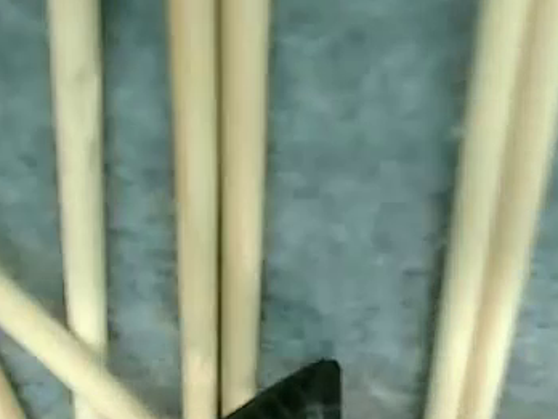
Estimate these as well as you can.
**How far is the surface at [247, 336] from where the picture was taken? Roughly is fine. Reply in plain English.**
The image puts the surface at [247, 336] at a depth of 118 mm.

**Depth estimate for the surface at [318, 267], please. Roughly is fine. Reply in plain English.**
The surface at [318, 267] appears at a camera distance of 113 mm.

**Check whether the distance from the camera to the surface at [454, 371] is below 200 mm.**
yep

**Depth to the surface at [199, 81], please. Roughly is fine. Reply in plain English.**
By my estimate, the surface at [199, 81] is 97 mm from the camera.

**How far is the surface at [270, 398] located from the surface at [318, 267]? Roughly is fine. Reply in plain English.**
The estimated distance from the surface at [318, 267] to the surface at [270, 398] is 21 mm.

